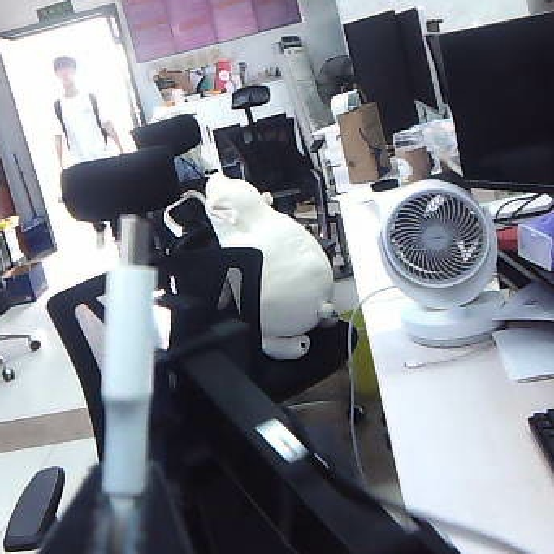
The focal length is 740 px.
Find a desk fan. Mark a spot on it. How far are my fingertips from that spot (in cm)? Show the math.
Where the fingertips would meet: pixel (133, 478), depth ≈ 9.6 cm
Desk fan: pixel (437, 234), depth ≈ 146.6 cm
Forward = object depth - fingertip depth = 146.6 - 9.6 = 137.0 cm
Right of the fingertips ≈ 47.5 cm
Down from the fingertips ≈ 5.0 cm
Straight-line distance = √(forward² + right² + down²) = √(137.0² + 47.5² + 5.0²) = 145.1 cm
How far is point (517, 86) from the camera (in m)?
1.39
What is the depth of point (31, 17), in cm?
691.4
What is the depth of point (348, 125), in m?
3.24
